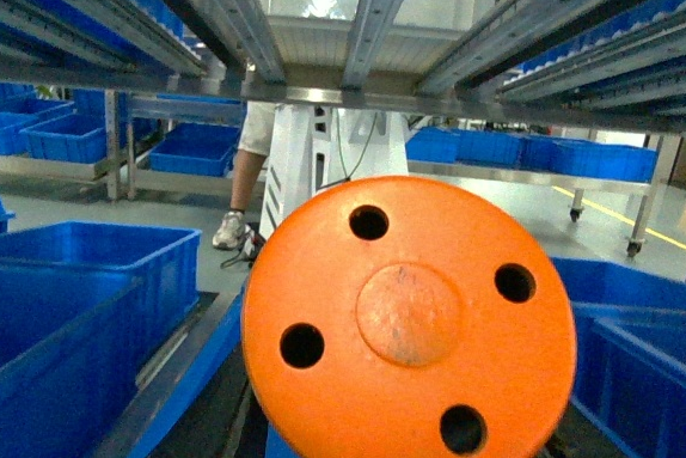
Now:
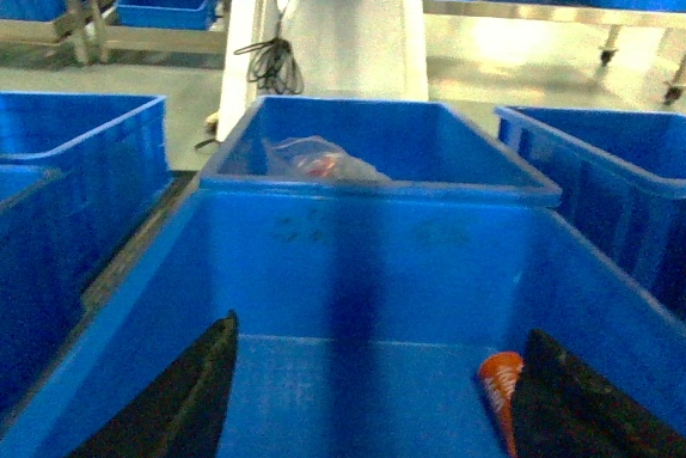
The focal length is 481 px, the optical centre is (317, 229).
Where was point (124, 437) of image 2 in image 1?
on the gripper
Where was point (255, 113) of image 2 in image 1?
hidden
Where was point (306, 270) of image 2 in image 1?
hidden
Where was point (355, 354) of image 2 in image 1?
hidden
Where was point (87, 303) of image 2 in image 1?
[138, 385]
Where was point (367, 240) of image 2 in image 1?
hidden
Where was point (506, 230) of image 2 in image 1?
hidden
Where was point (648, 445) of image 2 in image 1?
on the gripper
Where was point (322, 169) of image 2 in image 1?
hidden
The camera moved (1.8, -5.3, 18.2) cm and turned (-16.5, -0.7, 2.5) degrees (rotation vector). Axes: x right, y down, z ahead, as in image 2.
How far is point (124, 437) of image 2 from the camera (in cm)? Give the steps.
Match in image 1: it moves with the camera, so can't triangulate
Depth ≈ 6.8 cm
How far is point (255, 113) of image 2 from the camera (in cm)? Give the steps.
Match in image 1: hidden, so can't triangulate
Depth ≈ 74.7 cm
